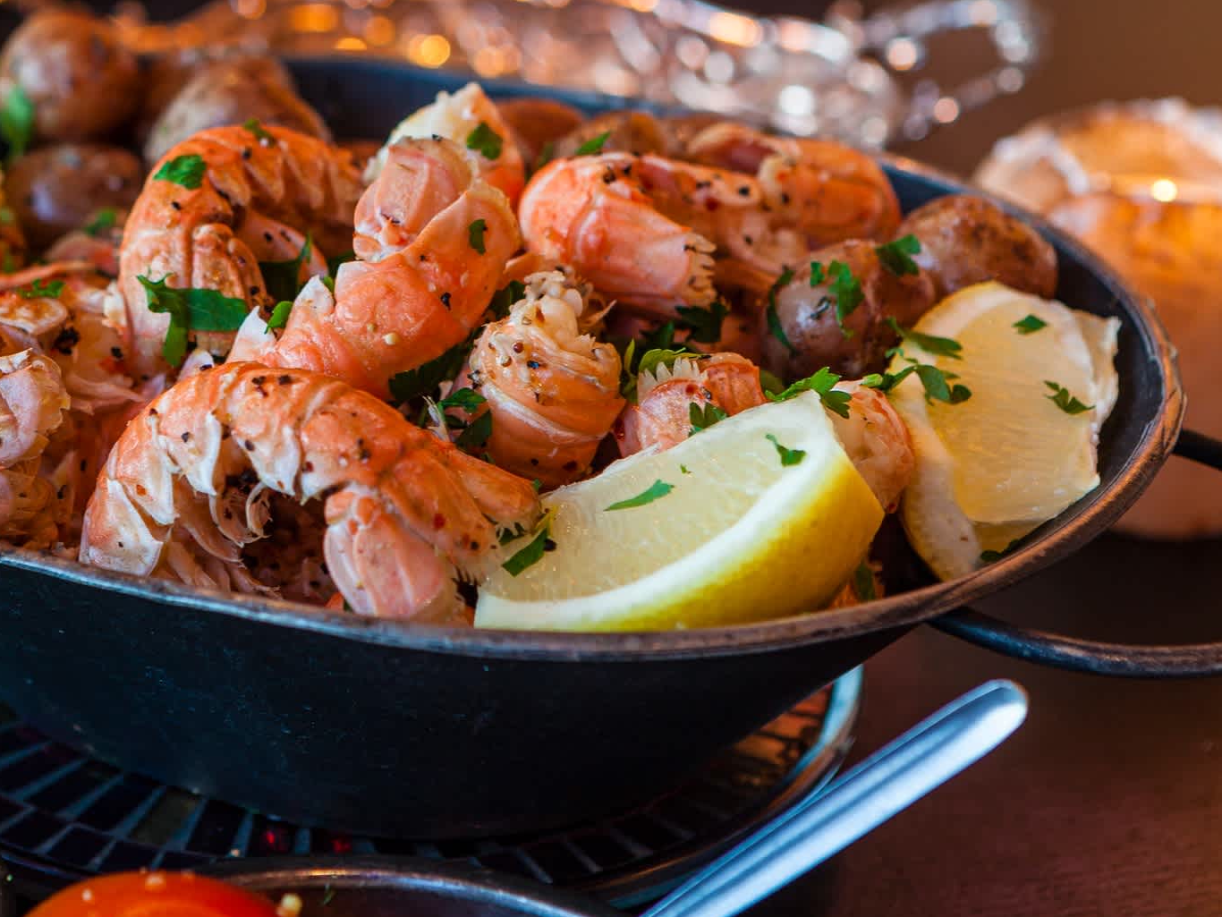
how wide the shrimp shell @ (304, 458) is?
a) 0.024 m
b) 0.084 m
c) 0.055 m
d) 0.037 m
Answer: d
Tell me how wide the lemon wedge with parsley @ (695, 534) is.
a) 0.030 m
b) 0.006 m
c) 0.014 m
d) 0.003 m
Answer: a
Along its longest axis, how long is the lemon wedge with parsley @ (695, 534)?
a) 0.038 m
b) 0.066 m
Answer: b
The shrimp shell @ (304, 458) — depth?
a) 0.213 m
b) 0.375 m
Answer: b
